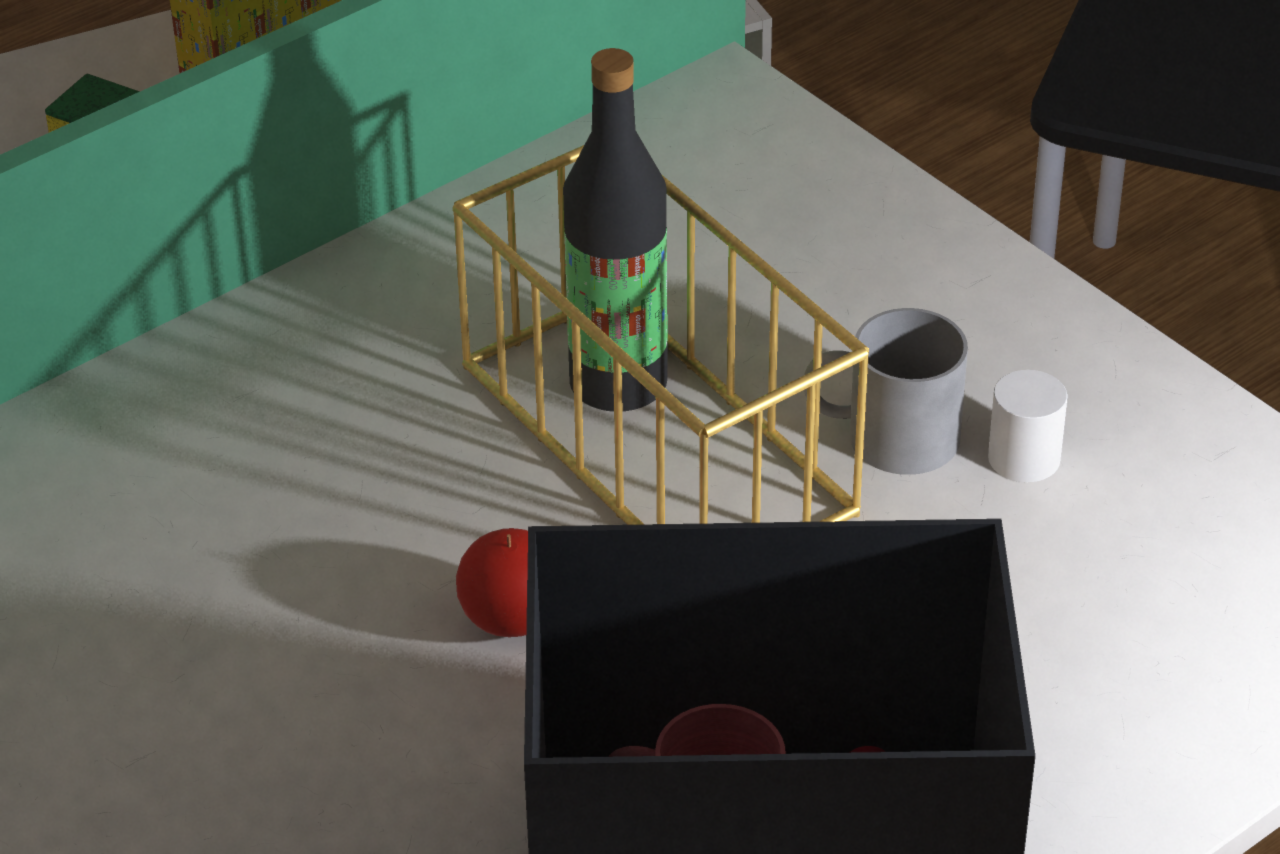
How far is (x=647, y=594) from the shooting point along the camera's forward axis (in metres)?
2.003

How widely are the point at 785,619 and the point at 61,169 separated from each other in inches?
26.49

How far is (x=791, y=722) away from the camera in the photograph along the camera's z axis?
2087 mm

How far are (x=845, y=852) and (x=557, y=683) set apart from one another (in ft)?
0.883

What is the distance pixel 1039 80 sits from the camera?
403.7 centimetres

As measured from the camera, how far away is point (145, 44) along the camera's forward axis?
2.971 metres

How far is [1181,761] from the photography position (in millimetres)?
2107

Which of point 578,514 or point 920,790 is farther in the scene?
point 578,514

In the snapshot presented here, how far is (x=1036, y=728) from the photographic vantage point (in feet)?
6.989

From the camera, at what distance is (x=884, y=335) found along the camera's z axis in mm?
2328

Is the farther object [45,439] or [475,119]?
[475,119]

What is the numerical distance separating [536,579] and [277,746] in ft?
0.893

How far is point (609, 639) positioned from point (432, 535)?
0.936 feet

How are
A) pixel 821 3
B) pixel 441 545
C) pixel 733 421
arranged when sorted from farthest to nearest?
pixel 821 3
pixel 441 545
pixel 733 421

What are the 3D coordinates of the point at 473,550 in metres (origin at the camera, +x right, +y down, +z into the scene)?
(-0.116, 0.086, 2.172)

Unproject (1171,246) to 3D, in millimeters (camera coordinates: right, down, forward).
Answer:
(648, -220, 3783)

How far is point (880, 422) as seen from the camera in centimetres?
229.3
